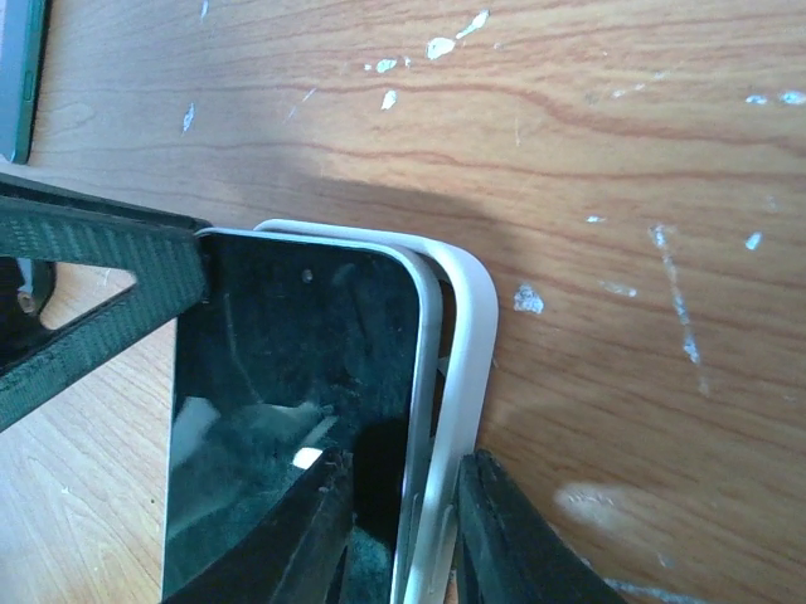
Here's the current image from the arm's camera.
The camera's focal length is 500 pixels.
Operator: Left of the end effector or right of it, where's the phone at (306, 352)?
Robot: left
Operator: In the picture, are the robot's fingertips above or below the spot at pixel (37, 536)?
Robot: above
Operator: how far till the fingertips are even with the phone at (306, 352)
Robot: 1.5 cm
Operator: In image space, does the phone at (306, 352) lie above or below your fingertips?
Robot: above
